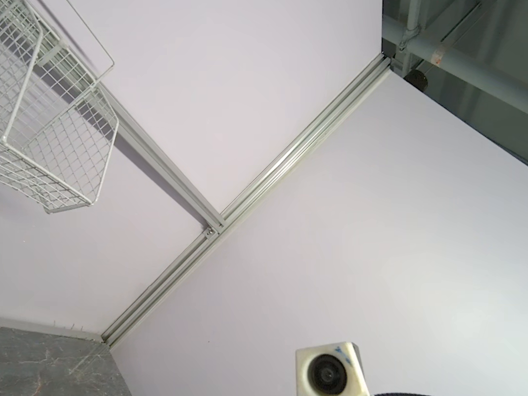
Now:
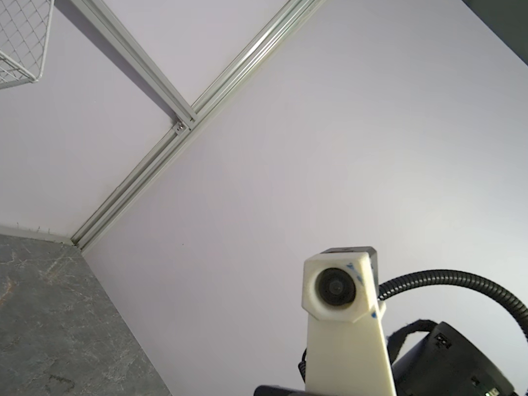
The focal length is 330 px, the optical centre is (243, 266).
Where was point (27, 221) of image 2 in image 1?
[63, 319]
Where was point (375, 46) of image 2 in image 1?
[386, 160]
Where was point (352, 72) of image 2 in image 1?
[367, 182]
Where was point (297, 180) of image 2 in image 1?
[321, 279]
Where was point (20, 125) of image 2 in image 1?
[70, 236]
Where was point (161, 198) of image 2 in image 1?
[189, 297]
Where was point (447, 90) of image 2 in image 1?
[460, 195]
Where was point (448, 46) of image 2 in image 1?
[455, 158]
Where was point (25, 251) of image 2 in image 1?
[58, 349]
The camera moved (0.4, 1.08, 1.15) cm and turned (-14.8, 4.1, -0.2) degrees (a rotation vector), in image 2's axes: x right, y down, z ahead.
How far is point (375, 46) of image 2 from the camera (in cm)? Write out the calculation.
Same point in image 1: (386, 160)
Lens distortion: small, but non-square pixels can throw off triangulation
Estimated depth ≈ 69.1 cm
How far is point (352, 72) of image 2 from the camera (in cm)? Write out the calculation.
Same point in image 1: (367, 182)
Lens distortion: small, but non-square pixels can throw off triangulation
Estimated depth ≈ 69.9 cm
